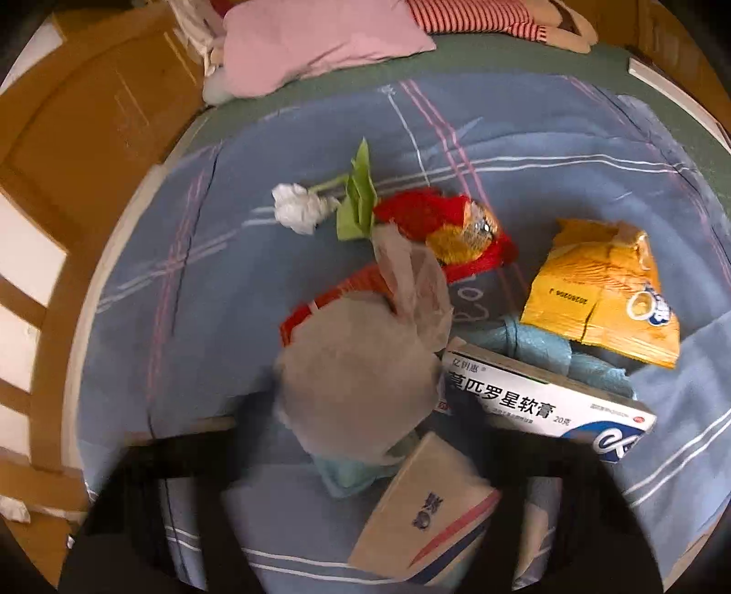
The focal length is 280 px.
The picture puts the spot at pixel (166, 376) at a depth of 21.8cm.
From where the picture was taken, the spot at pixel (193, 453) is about 6.2cm away.
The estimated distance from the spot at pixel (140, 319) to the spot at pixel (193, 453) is 30.1cm.
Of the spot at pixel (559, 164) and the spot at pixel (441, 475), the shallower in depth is the spot at pixel (441, 475).
